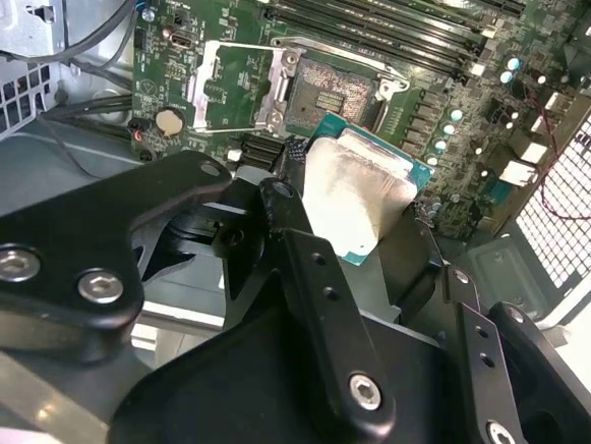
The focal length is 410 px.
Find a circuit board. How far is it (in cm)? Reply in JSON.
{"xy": [412, 55], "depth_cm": 27.9}
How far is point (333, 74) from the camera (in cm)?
28.6
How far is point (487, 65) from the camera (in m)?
0.281
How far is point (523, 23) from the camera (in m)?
0.266
